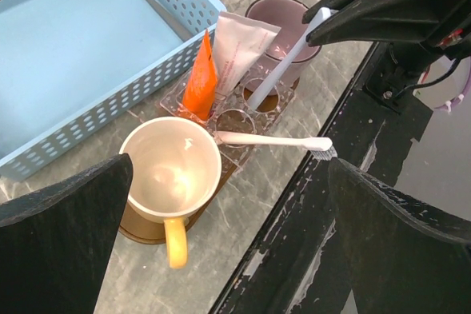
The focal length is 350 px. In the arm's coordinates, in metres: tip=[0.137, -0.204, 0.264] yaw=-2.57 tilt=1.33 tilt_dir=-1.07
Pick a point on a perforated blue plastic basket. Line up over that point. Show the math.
Perforated blue plastic basket: at (42, 46)
Spot straight below the gripper: (192, 214)
Gap right in the image: about -0.180 m
Gap up in the image: about 0.207 m
Image right, in the arm's axes = (cos(yaw), sin(yaw)) = (cos(-2.57), sin(-2.57)) = (-0.841, -0.541)
Image up, in the arm's axes = (-sin(yaw), cos(yaw)) = (0.541, -0.841)
Move = gap right * image right + gap up * image up = -0.180 * (-0.841, -0.541) + 0.207 * (0.541, -0.841) = (0.263, -0.077) m
Goal = tip + move = (0.137, -0.204) + (0.263, -0.077) = (0.400, -0.281) m
Distance to move = sqrt(0.263^2 + (-0.077)^2) = 0.274 m
Lined up to begin with (within 0.02 m)? 0.274 >= 0.02, so no
